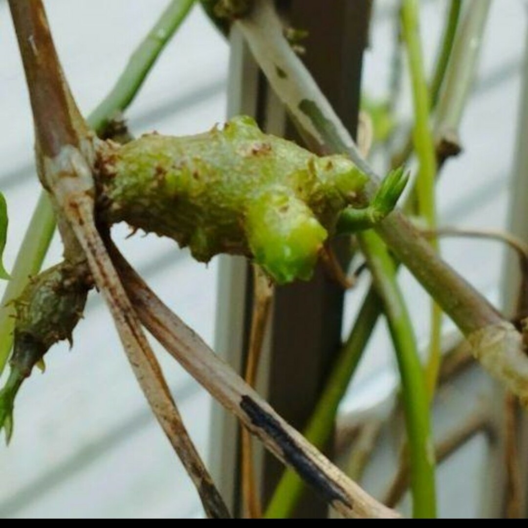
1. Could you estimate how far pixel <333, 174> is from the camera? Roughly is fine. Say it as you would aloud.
twenty-one centimetres
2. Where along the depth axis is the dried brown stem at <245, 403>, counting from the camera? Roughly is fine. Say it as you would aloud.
twenty-one centimetres
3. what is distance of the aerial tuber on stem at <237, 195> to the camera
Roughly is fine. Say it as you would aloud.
twenty-one centimetres
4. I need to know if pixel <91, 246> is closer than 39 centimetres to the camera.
yes
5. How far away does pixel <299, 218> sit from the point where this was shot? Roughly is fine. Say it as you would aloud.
twenty centimetres
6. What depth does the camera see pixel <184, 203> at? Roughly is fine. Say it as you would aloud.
twenty-one centimetres
